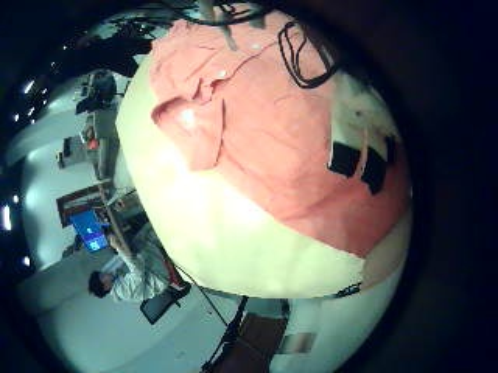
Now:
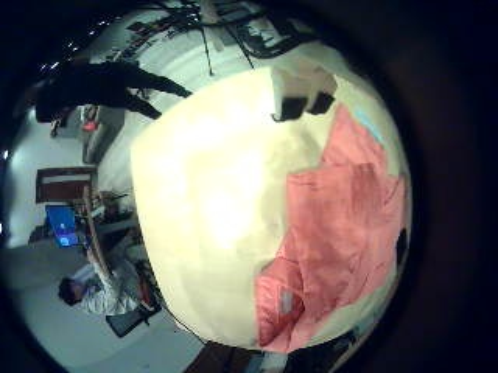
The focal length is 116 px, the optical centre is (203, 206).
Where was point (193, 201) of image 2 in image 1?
[145, 117]
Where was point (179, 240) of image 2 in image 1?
[145, 153]
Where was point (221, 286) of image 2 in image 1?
[178, 172]
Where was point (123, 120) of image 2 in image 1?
hidden
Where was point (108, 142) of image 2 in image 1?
[114, 154]
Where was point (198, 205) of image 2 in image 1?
[147, 117]
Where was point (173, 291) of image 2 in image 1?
[159, 219]
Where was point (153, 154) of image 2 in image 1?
[126, 114]
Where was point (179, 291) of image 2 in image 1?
[161, 214]
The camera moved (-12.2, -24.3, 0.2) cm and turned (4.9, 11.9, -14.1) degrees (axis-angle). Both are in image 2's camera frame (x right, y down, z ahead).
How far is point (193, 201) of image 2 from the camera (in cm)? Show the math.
Match in image 1: (145, 117)
Lens distortion: too large to triangulate
Depth ~ 22.6 cm
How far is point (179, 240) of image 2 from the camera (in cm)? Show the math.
Match in image 1: (145, 153)
Lens distortion: too large to triangulate
Depth ~ 25.9 cm
